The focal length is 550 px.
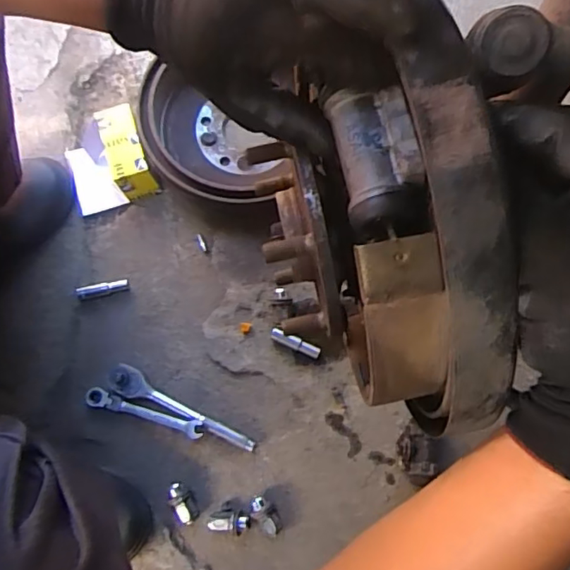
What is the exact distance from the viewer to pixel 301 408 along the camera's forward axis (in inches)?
26.72

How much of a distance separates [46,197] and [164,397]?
0.982ft

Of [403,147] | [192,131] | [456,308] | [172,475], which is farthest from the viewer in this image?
[192,131]

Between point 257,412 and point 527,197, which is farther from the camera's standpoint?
point 257,412

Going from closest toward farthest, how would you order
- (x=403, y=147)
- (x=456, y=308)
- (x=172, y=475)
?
1. (x=456, y=308)
2. (x=403, y=147)
3. (x=172, y=475)

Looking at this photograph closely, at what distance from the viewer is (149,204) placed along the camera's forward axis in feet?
2.438

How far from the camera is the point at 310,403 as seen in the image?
679 millimetres

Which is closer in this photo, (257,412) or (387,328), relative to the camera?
(387,328)

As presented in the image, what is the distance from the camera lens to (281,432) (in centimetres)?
67.2

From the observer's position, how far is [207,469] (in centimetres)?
66.2

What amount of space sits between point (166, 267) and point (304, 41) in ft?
1.704

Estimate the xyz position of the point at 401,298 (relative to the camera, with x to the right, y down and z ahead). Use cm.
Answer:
(5.5, 0.6, 25.9)

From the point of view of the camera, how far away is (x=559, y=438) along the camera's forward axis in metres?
0.229

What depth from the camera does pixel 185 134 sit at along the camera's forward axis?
2.503 ft

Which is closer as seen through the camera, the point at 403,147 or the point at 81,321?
the point at 403,147

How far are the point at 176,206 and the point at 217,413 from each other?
0.910 feet

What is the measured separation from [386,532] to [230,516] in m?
0.393

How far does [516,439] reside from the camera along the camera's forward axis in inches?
9.71

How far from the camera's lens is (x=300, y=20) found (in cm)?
23.1

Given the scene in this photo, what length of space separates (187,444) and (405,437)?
10.38 inches

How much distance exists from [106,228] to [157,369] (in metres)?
0.204

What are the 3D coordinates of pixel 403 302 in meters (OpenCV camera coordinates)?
(0.056, 0.008, 0.259)

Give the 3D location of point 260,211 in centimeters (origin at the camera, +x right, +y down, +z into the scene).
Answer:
(-3.2, -9.8, 73.5)
